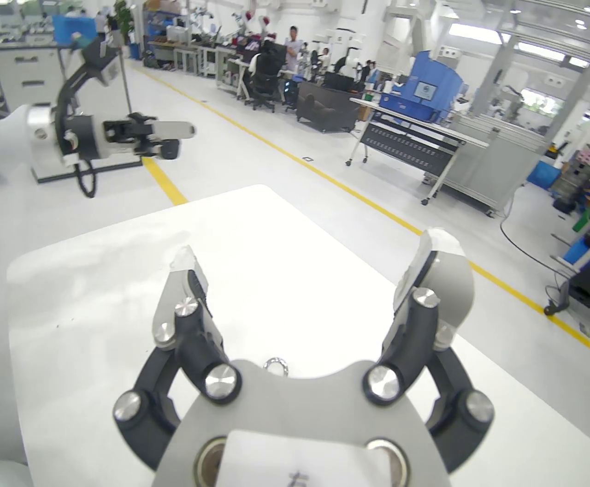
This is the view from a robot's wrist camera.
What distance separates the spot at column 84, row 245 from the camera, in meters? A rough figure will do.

0.42 meters

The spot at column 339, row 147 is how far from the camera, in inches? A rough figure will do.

133 inches

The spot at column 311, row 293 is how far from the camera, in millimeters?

429 millimeters

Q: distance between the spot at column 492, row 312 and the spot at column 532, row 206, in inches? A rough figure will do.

120 inches

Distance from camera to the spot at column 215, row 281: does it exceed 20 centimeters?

yes

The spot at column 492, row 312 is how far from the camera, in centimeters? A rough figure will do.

136 centimeters

